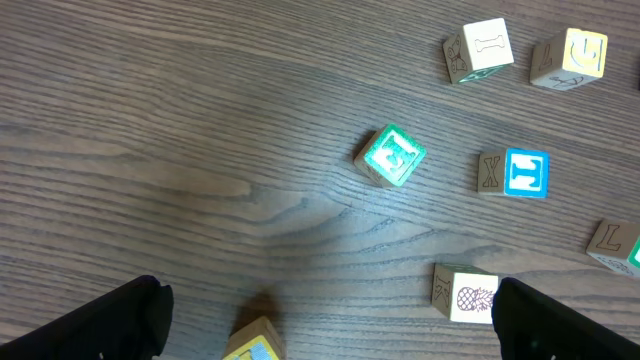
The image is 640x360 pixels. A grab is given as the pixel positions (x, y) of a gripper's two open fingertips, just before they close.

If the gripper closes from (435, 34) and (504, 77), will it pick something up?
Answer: Yes

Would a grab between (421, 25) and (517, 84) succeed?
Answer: Yes

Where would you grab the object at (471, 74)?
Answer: [[415, 54], [519, 67]]

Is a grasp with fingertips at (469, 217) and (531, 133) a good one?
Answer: Yes

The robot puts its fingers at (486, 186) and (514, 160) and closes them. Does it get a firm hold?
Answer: No

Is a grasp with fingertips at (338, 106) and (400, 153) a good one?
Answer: No

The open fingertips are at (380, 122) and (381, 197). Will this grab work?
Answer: Yes

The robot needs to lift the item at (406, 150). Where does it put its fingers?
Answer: [[353, 134], [412, 184]]

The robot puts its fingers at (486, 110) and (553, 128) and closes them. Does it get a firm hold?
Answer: No

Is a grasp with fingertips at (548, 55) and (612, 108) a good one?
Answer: No

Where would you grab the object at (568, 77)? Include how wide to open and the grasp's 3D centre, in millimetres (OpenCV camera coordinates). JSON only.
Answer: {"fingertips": [[522, 39], [588, 91]], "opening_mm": 64, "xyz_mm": [176, -86, 241]}

